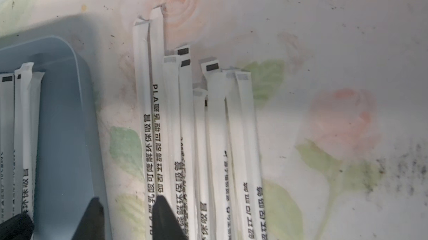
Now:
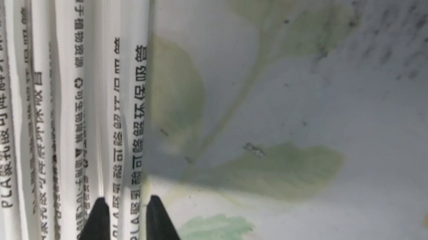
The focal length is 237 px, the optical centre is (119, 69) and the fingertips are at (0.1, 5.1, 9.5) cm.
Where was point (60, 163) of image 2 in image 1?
out of view
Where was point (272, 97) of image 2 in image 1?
[346, 217]
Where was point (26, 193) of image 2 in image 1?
out of view
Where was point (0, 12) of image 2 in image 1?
[182, 170]
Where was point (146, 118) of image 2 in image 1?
[268, 231]
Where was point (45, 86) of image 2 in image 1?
[208, 211]
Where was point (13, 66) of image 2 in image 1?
[191, 200]
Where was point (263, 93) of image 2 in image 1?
[340, 214]
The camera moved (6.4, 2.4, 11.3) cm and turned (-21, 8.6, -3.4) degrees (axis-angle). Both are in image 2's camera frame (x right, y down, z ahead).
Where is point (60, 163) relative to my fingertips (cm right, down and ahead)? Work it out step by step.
Match in image 1: out of view, so can't triangulate
Estimated depth ≈ 10.8 cm
Right of the camera ≈ -2.7 cm
Down from the camera ≈ 4.0 cm
Offset = (right, down, depth) − fingertips = (-2.7, 4.0, 10.8) − (0.1, 5.1, 9.5) = (-2.8, -1.1, 1.3) cm
Would the fingertips close on that exact spot? no
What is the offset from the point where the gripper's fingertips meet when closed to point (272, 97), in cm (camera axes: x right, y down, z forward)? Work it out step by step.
Match in image 1: (346, 217)
Lens distortion: small, but non-square pixels can throw off triangulation
Estimated depth ≈ 9.8 cm
Right of the camera = (x − centre x) × depth ÷ focal length = (272 − 119) × 9.8 ÷ 237 = 6.3 cm
Down from the camera = (y − centre y) × depth ÷ focal length = (97 − 69) × 9.8 ÷ 237 = 1.2 cm
Offset = (right, down, depth) − fingertips = (6.3, 1.2, 9.8) − (0.1, 5.1, 9.5) = (6.2, -3.9, 0.3) cm
Would the fingertips close on that exact spot? no
